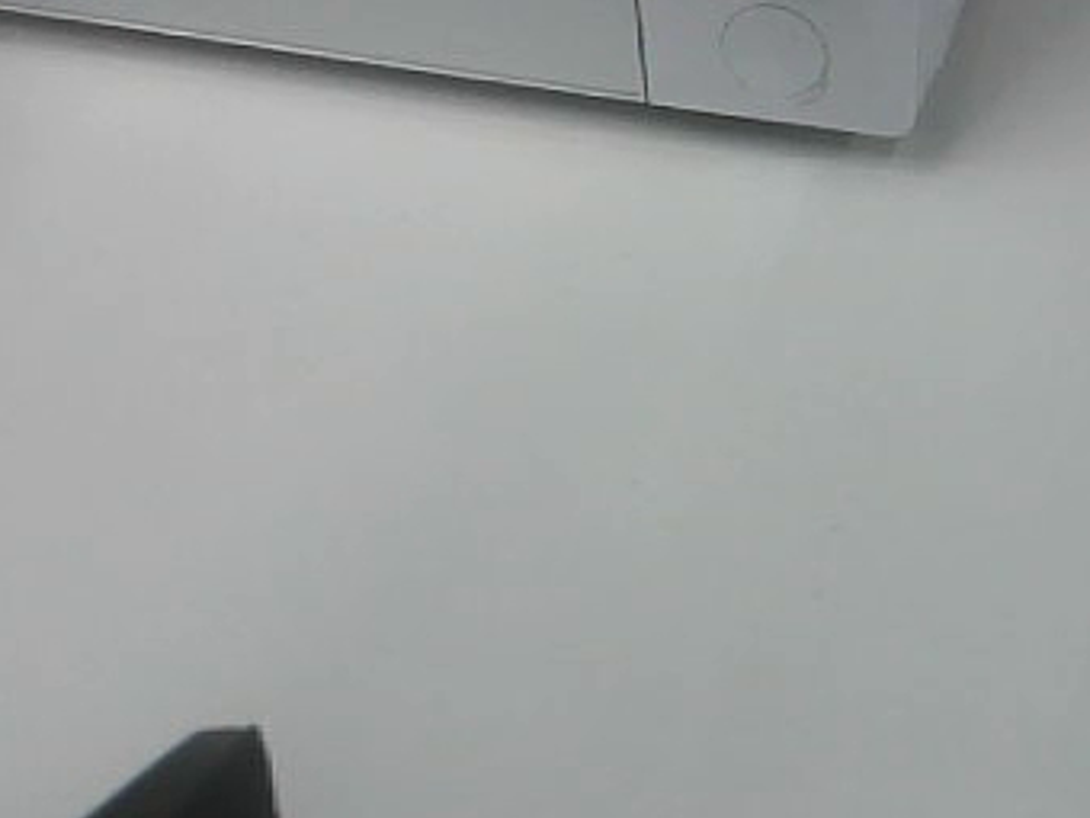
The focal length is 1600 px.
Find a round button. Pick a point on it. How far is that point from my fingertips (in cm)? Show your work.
Where the fingertips would meet: at (739, 815), depth ≈ 12.0 cm
Round button: at (774, 49), depth ≈ 51.8 cm
Ahead = object depth − fingertip depth = 51.8 − 12.0 = 39.8 cm
Right of the fingertips ≈ 1.2 cm
Down from the fingertips ≈ -14.4 cm
Straight-line distance = √(ahead² + right² + down²) = √(39.8² + 1.2² + (-14.4)²) = 42.3 cm
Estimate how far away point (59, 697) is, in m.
0.420
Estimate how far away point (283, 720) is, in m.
0.413
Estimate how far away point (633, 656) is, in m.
0.421
